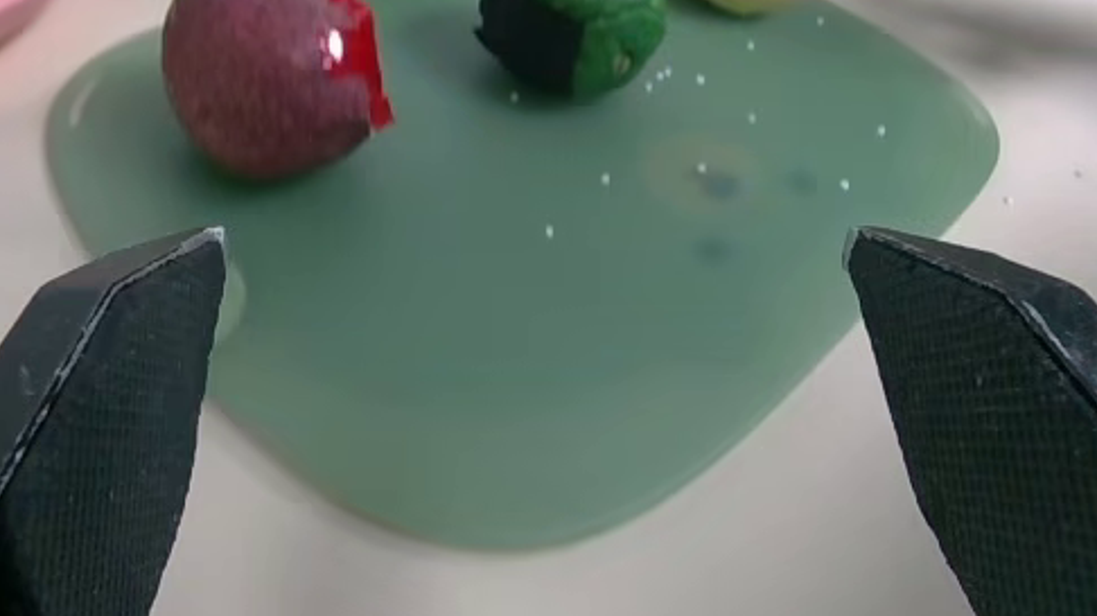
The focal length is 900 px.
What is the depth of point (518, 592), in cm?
16.5
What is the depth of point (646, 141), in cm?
28.2
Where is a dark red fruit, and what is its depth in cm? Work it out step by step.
Location: (267, 48)
Endpoints: (165, 82), (376, 42)
Apparent size = √((376 - 165)² + (82 - 42)²) = 215 px
Real size ≈ 5.3 cm
Distance from the camera = focal length × real size / apparent size = 900 × 5.3 / 215 = 22.2 cm
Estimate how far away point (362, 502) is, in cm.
17.2
